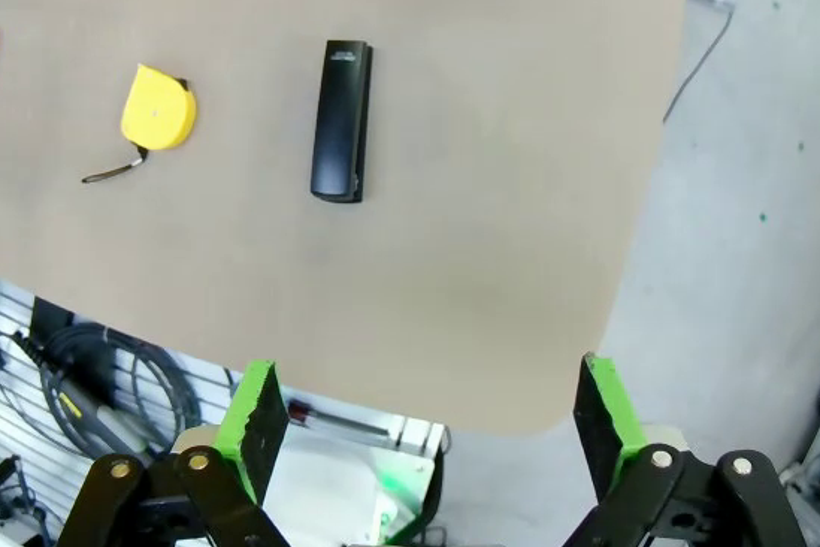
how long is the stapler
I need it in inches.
4.4
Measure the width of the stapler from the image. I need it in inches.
1.3
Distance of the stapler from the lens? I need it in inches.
14.3
